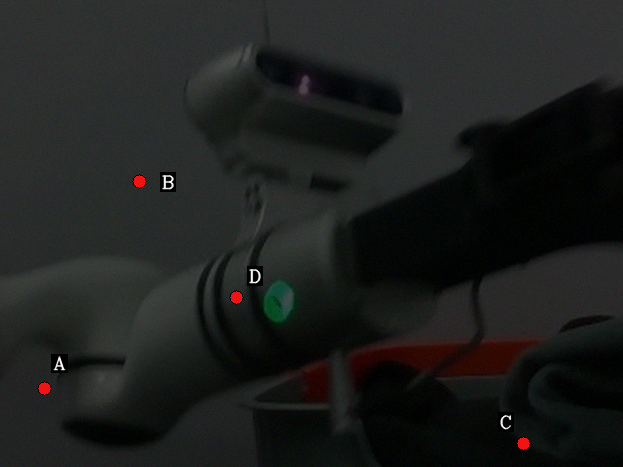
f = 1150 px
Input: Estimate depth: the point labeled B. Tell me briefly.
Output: Estimated at 77.6 centimetres.
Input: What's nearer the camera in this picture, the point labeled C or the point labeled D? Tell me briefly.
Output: I'd say the point labeled D.
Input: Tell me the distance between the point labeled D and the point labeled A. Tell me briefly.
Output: I get 34.9 centimetres.
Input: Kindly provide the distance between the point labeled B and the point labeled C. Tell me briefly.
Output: Straight line: 33.6 centimetres.
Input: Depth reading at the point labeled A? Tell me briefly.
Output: I'd say 76.4 centimetres.
